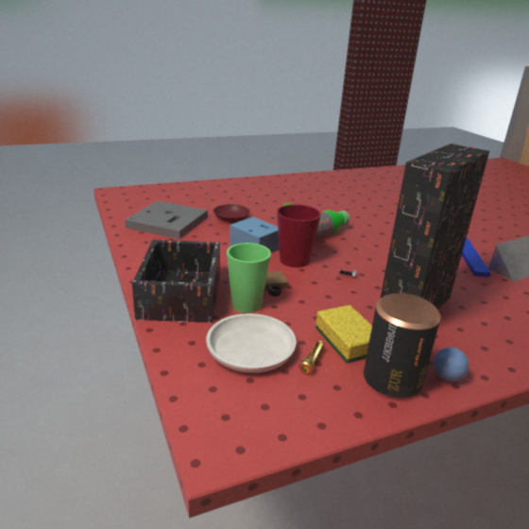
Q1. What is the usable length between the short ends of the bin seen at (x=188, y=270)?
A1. 0.129 meters.

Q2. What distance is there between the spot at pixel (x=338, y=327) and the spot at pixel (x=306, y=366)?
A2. 0.083 meters.

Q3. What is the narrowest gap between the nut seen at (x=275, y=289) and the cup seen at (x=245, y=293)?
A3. 0.026 meters.

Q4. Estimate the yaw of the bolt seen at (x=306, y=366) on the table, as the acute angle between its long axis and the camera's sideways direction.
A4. 64 deg.

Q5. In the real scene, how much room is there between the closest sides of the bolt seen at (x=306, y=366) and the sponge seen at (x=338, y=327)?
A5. 0.015 meters.

